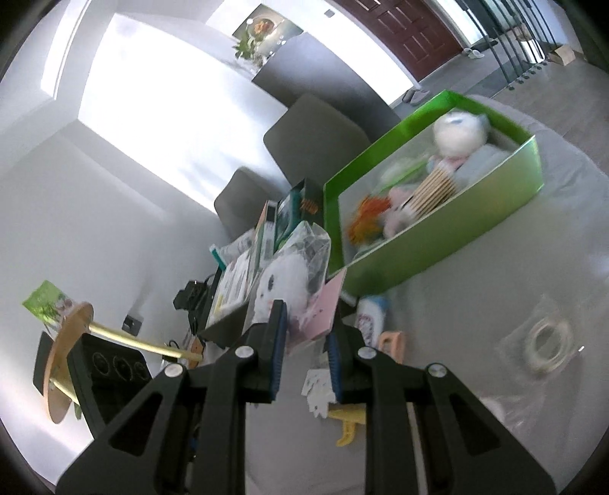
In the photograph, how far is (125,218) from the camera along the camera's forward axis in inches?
40.96

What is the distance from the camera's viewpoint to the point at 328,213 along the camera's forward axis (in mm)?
354

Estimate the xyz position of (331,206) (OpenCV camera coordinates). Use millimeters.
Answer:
(41, -66, 375)

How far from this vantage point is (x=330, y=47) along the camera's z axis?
5.971 ft

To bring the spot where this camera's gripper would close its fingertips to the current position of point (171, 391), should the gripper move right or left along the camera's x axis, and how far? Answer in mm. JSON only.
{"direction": "left", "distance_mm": 42}

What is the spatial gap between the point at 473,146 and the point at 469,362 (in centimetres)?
22.4

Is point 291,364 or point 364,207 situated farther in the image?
point 291,364

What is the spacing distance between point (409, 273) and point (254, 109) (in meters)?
1.184

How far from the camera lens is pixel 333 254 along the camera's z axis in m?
0.299

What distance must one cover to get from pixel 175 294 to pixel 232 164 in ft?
2.673

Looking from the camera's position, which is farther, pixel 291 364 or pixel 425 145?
pixel 291 364

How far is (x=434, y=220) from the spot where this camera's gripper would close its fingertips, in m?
0.145

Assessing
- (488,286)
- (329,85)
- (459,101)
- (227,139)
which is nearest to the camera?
(488,286)

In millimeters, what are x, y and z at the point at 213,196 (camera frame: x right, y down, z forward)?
(-623, -343, 1470)

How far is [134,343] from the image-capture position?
1.676ft

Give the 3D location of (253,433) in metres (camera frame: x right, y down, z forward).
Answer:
(-0.092, 0.321, 0.304)

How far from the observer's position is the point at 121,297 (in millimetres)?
848

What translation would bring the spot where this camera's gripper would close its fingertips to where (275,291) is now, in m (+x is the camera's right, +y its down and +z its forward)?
(-0.019, -0.012, 0.003)

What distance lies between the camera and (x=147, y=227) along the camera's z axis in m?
1.128

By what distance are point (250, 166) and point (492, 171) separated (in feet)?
4.361

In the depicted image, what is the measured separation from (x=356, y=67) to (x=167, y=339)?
290.8 cm

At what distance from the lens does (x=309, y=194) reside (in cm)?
35.0

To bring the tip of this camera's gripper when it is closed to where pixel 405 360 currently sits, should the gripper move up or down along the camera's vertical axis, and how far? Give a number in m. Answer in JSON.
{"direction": "down", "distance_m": 0.079}

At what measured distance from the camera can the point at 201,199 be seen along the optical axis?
1.486m

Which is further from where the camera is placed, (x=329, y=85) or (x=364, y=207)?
(x=329, y=85)

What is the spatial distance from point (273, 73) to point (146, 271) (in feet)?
3.939

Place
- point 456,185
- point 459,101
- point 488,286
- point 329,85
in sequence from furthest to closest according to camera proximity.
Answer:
1. point 329,85
2. point 459,101
3. point 456,185
4. point 488,286
